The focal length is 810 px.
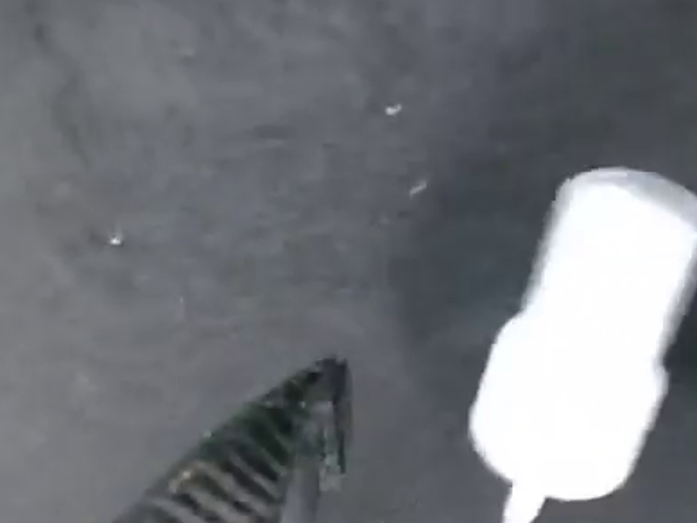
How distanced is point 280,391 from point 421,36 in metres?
0.05

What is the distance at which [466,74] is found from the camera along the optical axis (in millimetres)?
100

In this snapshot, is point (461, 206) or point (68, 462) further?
point (68, 462)

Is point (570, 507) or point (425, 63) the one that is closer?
point (425, 63)

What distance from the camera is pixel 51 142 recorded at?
122 mm

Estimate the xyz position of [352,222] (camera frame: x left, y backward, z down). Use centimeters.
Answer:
(-0.1, -11.7, -0.6)

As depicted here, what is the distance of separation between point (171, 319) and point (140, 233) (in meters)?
0.02

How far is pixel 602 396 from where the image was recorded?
0.362 feet

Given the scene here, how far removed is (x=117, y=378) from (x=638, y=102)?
0.335ft

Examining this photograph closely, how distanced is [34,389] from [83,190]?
51 mm

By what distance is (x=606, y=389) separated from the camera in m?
0.11

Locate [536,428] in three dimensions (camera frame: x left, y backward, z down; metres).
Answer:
(-0.027, -0.115, 0.024)

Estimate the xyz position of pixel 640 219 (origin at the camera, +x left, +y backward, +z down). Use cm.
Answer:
(-3.7, -10.0, -0.5)

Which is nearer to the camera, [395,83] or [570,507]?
[395,83]

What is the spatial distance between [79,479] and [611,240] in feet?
0.40

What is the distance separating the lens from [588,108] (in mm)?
98

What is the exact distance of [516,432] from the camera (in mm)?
117

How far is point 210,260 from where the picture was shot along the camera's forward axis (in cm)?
12.8

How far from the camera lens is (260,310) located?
132 millimetres

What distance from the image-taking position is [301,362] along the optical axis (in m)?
0.14

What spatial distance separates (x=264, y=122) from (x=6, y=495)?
0.386 feet
